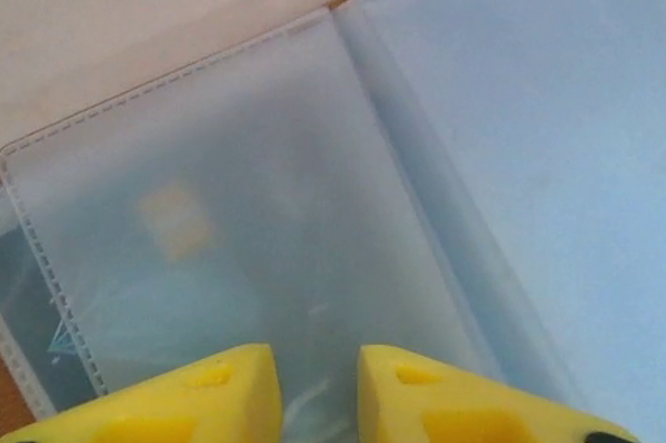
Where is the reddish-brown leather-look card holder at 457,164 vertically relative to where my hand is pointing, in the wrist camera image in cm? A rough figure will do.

2 up

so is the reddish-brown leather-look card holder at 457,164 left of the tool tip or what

Nope

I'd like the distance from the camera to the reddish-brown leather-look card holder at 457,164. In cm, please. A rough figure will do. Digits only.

11

